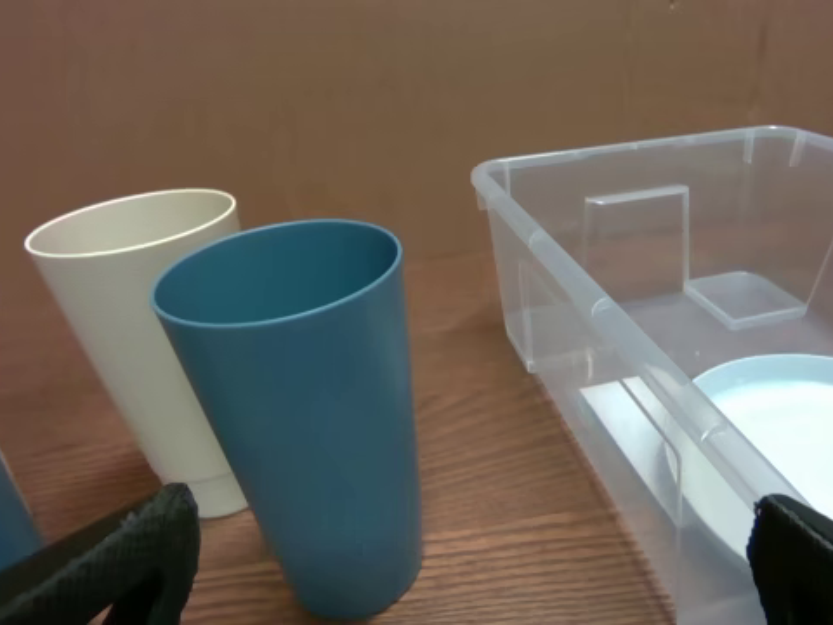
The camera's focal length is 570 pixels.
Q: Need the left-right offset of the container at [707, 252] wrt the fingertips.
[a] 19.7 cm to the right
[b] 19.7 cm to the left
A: [a] 19.7 cm to the right
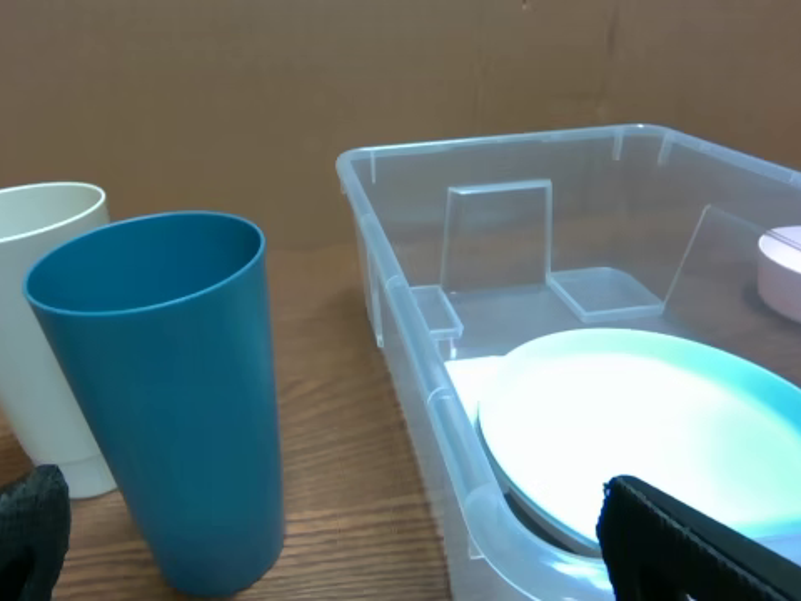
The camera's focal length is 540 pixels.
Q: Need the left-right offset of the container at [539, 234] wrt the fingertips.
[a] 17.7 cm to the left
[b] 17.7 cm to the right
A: [b] 17.7 cm to the right
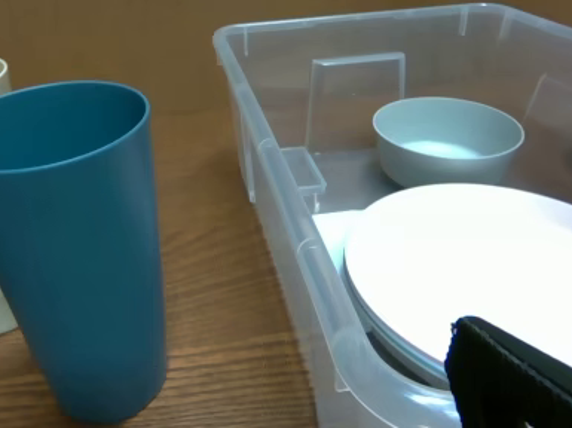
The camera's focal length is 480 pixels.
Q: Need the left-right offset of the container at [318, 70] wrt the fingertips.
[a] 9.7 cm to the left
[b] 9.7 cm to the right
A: [b] 9.7 cm to the right
